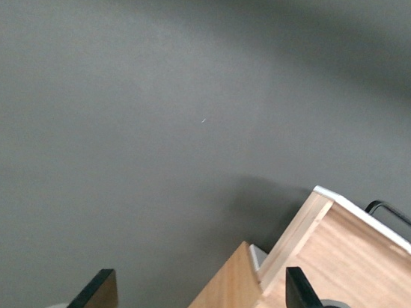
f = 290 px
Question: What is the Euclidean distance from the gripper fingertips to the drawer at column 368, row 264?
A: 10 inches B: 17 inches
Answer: B

